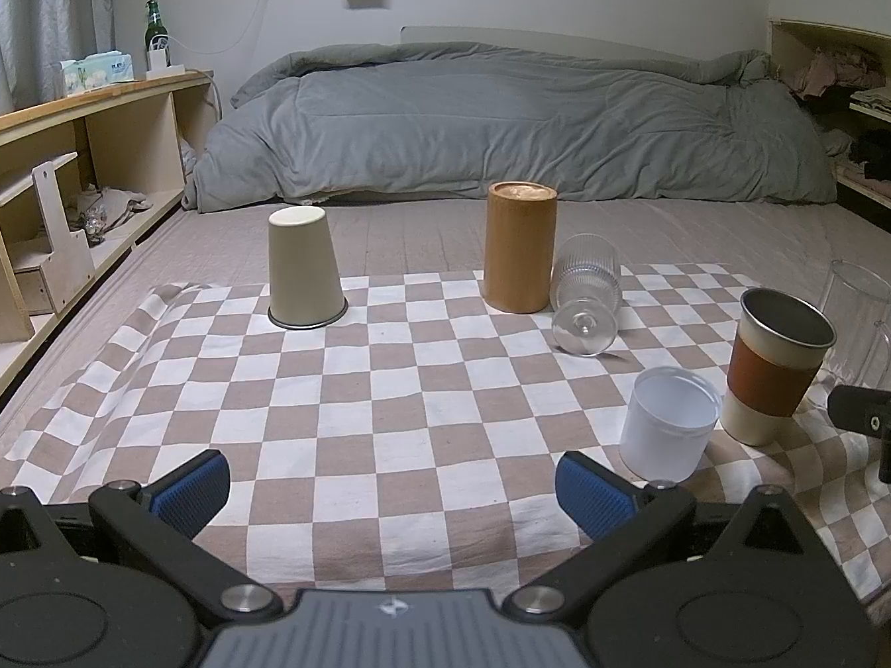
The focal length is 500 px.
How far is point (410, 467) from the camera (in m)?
0.33
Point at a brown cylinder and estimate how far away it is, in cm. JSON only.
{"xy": [520, 213], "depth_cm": 44.2}
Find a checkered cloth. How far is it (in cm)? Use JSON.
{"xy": [391, 443], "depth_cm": 34.7}
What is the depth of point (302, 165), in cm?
102.4
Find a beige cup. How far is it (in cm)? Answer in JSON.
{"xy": [782, 345], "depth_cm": 25.5}
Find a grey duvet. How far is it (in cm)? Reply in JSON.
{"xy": [432, 120], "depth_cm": 105.6}
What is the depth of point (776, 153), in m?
1.06
